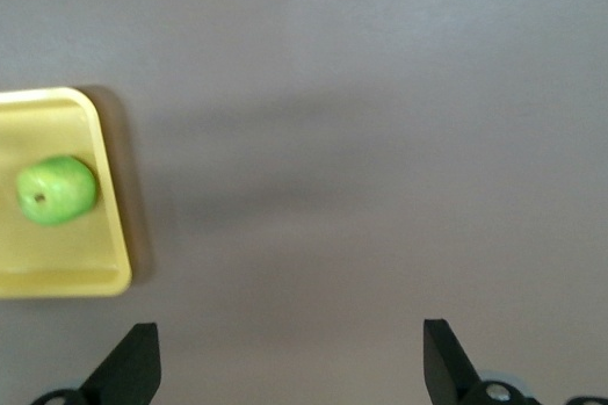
From where this photo was taken, how far away is the green apple? Report lengths in centimetres. Answer: 49.3
The gripper needs to line up with the green apple; what side-to-side move does that take? Report lengths in centimetres. Answer: left by 27.8
